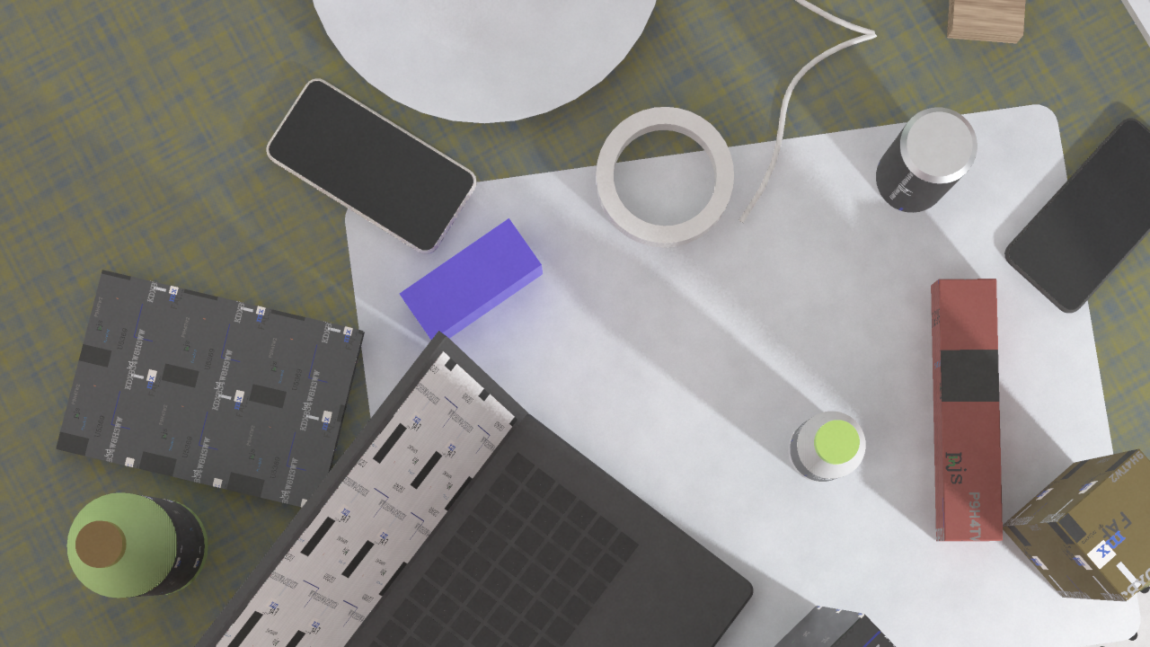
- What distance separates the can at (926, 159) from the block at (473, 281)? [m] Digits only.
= 0.33
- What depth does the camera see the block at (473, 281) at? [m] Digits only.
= 1.58
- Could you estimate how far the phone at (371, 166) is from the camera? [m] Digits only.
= 1.63
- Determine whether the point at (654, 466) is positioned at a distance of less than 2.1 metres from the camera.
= Yes.
